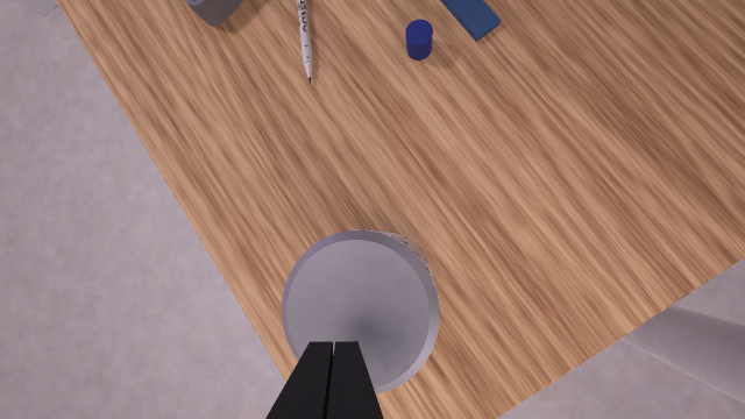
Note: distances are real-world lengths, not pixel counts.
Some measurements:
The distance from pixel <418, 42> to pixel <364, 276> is 19 centimetres.
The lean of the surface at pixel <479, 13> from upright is 90°.
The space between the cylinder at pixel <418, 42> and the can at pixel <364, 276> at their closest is 14 centimetres.
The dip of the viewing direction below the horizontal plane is 80°.
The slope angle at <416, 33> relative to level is 0°.
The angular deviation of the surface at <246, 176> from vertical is 90°.
